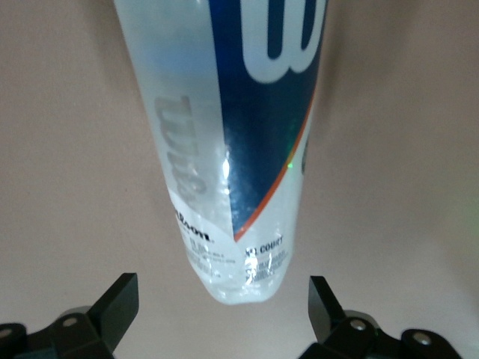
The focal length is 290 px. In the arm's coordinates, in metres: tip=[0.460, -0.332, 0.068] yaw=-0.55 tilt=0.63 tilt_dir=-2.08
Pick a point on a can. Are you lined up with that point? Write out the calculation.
Can: pixel (233, 143)
Going straight down, the gripper lands at: (223, 281)
Offset right in the picture ≈ 0.009 m
Offset up in the picture ≈ 0.097 m
Picture right, in the arm's axes = (cos(yaw), sin(yaw)) = (cos(-0.55), sin(-0.55)) = (0.853, -0.523)
Picture up, in the arm's axes = (-sin(yaw), cos(yaw)) = (0.523, 0.853)
Move = offset right × picture right + offset up × picture up = 0.009 × (0.853, -0.523) + 0.097 × (0.523, 0.853) = (0.058, 0.078) m
Target = tip + move = (0.460, -0.332) + (0.058, 0.078) = (0.518, -0.254) m
Length of the move = √(0.058² + 0.078²) = 0.097 m
Lined up (within 0.02 m)? 0.097 ≥ 0.02, so no
